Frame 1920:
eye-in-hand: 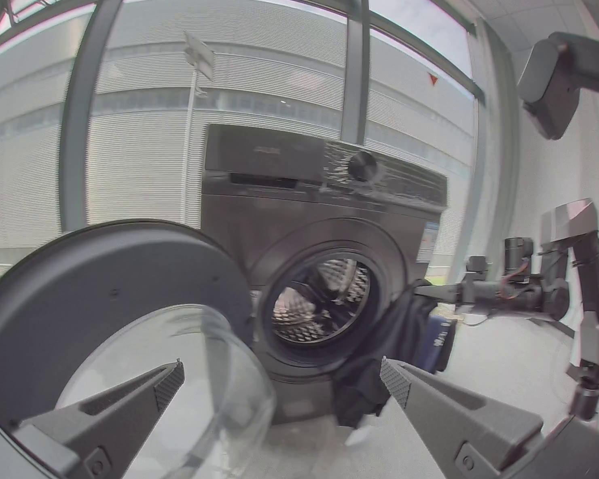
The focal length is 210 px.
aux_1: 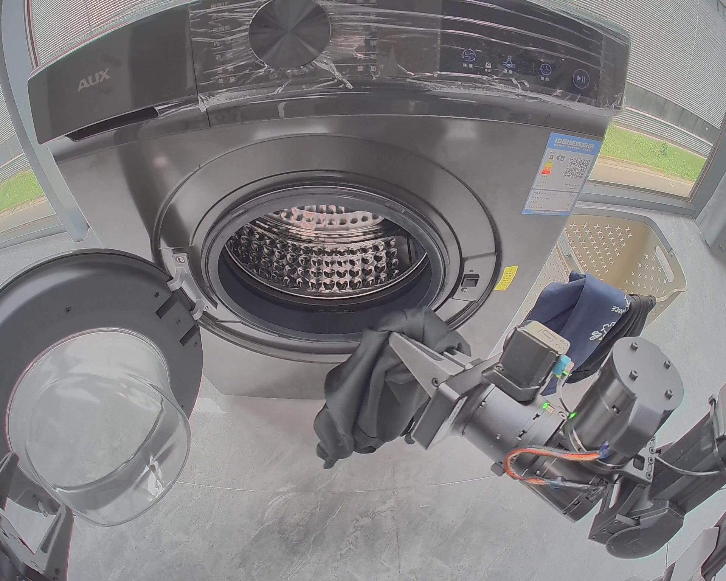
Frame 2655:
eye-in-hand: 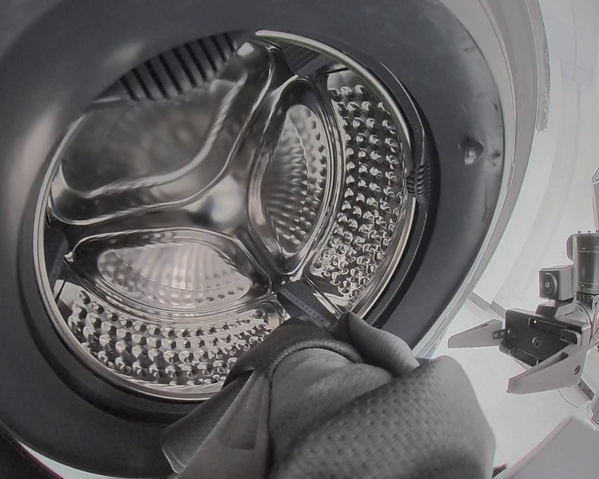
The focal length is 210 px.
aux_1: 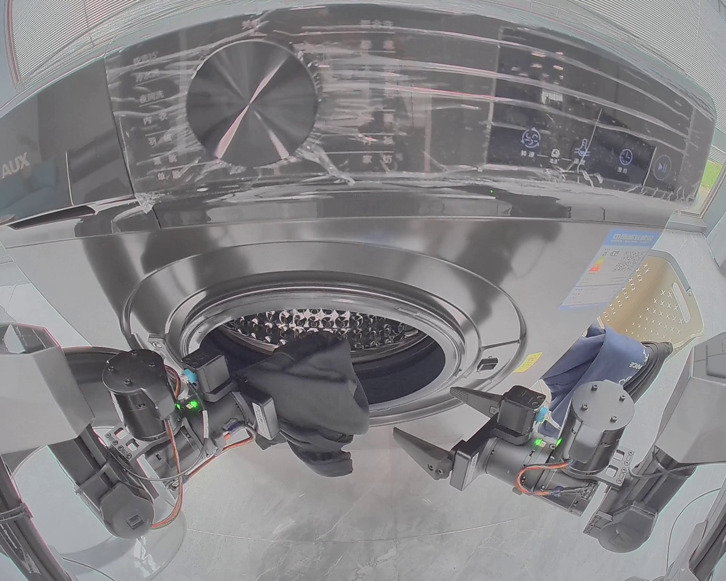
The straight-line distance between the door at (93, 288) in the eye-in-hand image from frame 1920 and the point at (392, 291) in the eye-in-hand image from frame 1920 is 58.6 cm.
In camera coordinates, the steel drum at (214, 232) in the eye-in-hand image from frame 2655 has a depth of 31.3 cm.
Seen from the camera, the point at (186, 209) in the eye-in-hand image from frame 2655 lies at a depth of 26.8 cm.
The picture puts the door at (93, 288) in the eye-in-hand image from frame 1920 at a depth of 9.9 cm.
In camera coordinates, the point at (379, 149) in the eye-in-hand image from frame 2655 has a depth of 32.7 cm.
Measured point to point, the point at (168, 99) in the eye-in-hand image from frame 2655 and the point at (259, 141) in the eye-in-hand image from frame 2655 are 13.9 cm apart.
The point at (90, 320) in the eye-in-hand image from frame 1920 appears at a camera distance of 9.7 cm.
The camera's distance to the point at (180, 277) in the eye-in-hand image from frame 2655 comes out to 32.8 cm.
